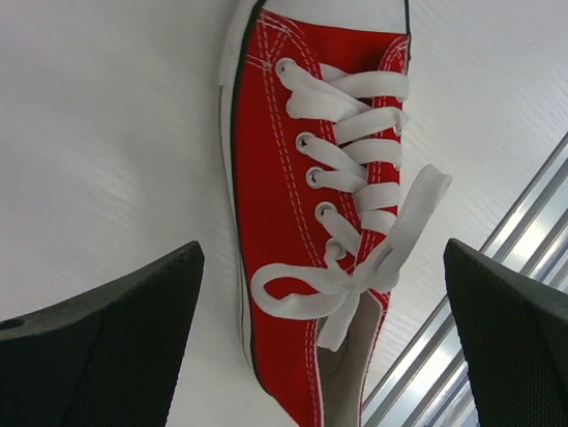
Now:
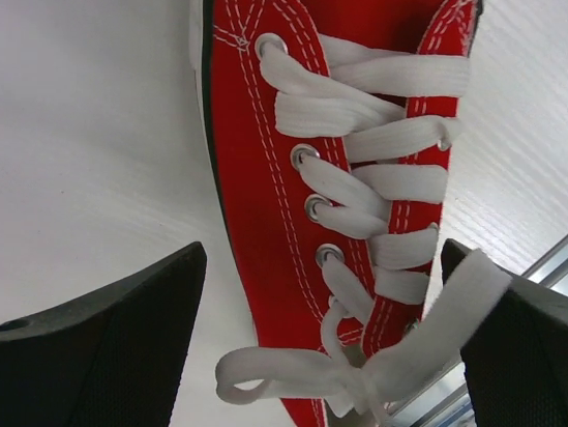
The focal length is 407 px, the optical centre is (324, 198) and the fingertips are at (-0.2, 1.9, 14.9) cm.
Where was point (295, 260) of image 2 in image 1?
[298, 219]
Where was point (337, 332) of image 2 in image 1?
[337, 262]
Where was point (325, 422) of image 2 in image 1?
[318, 382]
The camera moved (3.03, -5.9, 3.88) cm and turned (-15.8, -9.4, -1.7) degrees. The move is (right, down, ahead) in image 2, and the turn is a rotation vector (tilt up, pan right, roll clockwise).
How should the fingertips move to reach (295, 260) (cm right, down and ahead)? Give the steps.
Match in image 1: (298, 219)
Lens distortion: small
Corrected for the turn = (298, 219) rotated by (15.8, 9.4, 1.7) degrees = (367, 105)
Parallax in y = 105 - 260 = -155 px
Pixels from centre = 105 - 198 = -93 px
Depth = (focal length * move down - pixels from centre * move ahead) / parallax = (407 * (-5.9) - (-93) * 3.88) / (-155) = (-2401.3 - (-360.84)) / (-155) = -2040.46 / (-155) = 13.2 cm
Right of the camera = (x - centre x) * depth / focal length = (295 - 324) * 13.2 / 407 = -0.9 cm
Down from the camera = (y - centre y) * depth / focal length = (260 - 198) * 13.2 / 407 = 2.0 cm
From the fingertips = (right, down, depth) - fingertips = (-0.9, 2.0, 13.2) - (-0.2, 1.9, 14.9) = (-0.7, 0.1, -1.7) cm
Would the fingertips close on that exact spot? maybe
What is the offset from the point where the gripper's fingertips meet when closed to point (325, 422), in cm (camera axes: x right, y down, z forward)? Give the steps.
Match in image 1: (318, 382)
Lens distortion: small
Corrected for the turn = (318, 382) rotated by (15.8, 9.4, 1.7) degrees = (380, 261)
Parallax in y = 261 - 422 = -161 px
Pixels from centre = 261 - 198 = 63 px
Depth = (focal length * move down - pixels from centre * move ahead) / parallax = (407 * (-5.9) - 63 * 3.88) / (-161) = (-2401.3 - 244.44) / (-161) = -2645.74 / (-161) = 16.4 cm
Right of the camera = (x - centre x) * depth / focal length = (325 - 324) * 16.4 / 407 = 0.0 cm
Down from the camera = (y - centre y) * depth / focal length = (422 - 198) * 16.4 / 407 = 9.0 cm
From the fingertips = (right, down, depth) - fingertips = (0.0, 9.0, 16.4) - (-0.2, 1.9, 14.9) = (0.2, 7.1, 1.5) cm
Would the fingertips close on that exact spot? no
